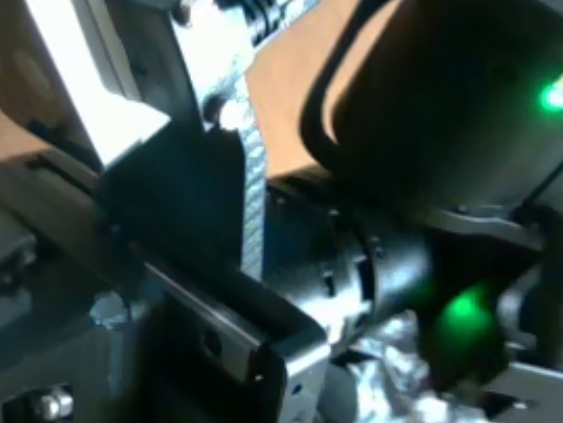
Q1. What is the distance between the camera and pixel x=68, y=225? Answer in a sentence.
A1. It's about 5.5 inches away.

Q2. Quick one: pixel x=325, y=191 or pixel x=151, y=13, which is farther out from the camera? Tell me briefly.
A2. pixel x=325, y=191

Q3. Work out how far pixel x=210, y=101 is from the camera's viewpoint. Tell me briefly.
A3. Close to 4.7 inches.

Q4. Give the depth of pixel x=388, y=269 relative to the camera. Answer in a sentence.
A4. Its depth is about 7.3 inches.

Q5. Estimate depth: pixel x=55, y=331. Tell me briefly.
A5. Estimated at 4.6 inches.

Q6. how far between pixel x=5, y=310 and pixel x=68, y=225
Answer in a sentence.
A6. It's about 1.0 inches.

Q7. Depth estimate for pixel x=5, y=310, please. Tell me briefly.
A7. Depth: 4.8 inches.

